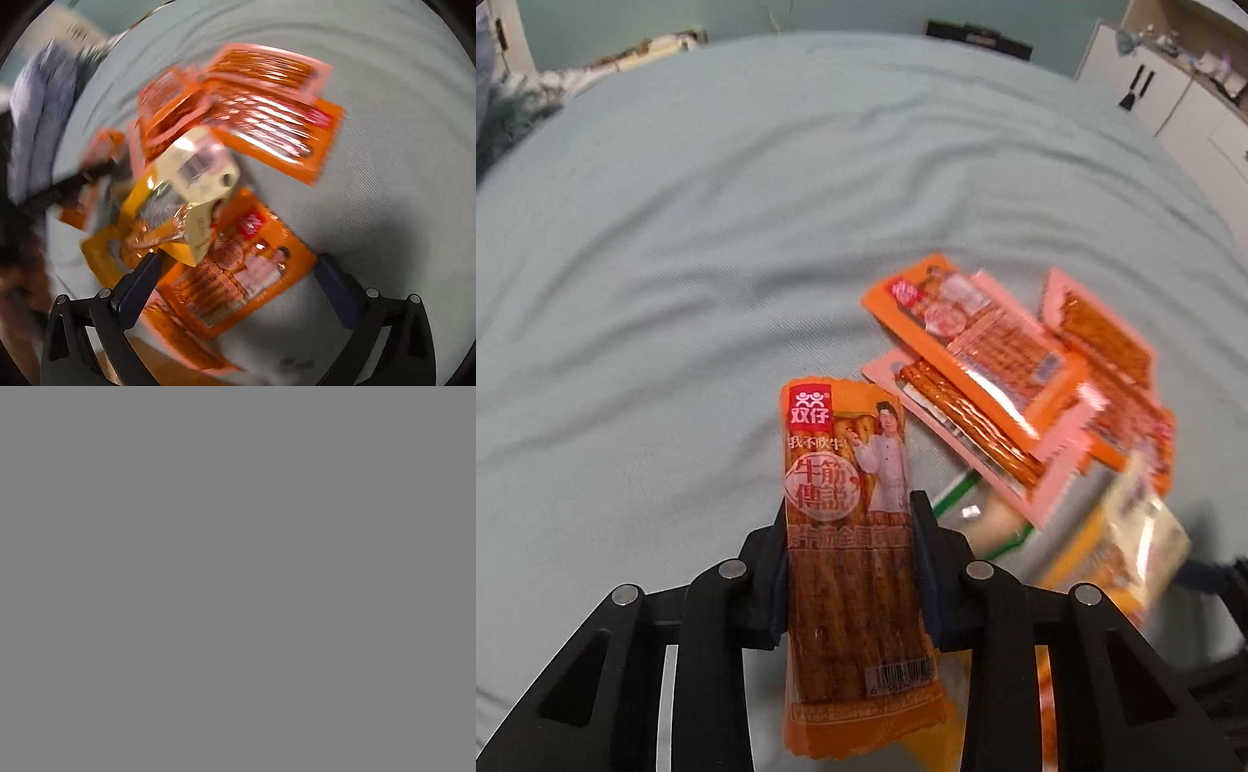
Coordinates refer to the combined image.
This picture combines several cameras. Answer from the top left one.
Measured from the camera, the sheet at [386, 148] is 11.9 cm away.
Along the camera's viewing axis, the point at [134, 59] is 33.5 cm out.
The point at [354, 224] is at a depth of 12.3 cm.
